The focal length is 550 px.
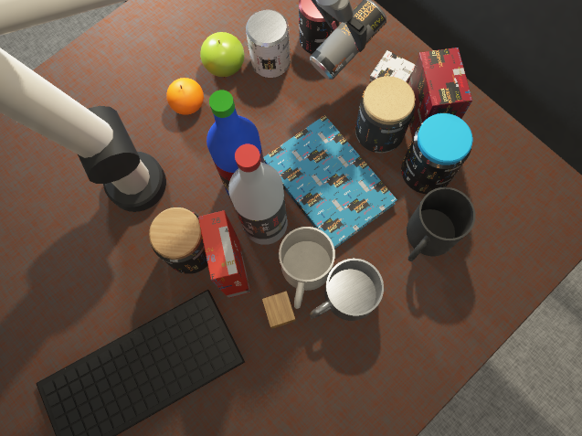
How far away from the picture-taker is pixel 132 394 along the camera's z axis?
2.789 ft

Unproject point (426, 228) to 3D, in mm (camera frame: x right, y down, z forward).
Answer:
(202, 16, 813)

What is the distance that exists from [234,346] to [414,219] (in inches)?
13.67

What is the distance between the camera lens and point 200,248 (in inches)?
32.50

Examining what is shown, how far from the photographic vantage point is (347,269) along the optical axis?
90.5 cm

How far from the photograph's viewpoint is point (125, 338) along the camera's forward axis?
0.88m

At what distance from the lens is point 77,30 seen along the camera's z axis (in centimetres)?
205.2

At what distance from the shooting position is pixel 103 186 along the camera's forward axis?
3.055 ft

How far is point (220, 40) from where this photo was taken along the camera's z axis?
3.137ft

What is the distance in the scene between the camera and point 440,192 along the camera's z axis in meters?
0.84

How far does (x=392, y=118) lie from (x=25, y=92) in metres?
0.52

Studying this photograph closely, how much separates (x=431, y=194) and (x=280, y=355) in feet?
1.14

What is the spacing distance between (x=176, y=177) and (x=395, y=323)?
44.9 centimetres

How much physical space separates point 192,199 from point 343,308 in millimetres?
319

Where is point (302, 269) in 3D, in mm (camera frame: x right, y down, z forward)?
(20, 85, 910)

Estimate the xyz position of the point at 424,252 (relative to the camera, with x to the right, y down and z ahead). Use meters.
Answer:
(0.221, 0.057, 0.904)

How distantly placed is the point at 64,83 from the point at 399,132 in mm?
632

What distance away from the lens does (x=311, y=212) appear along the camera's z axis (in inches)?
36.07
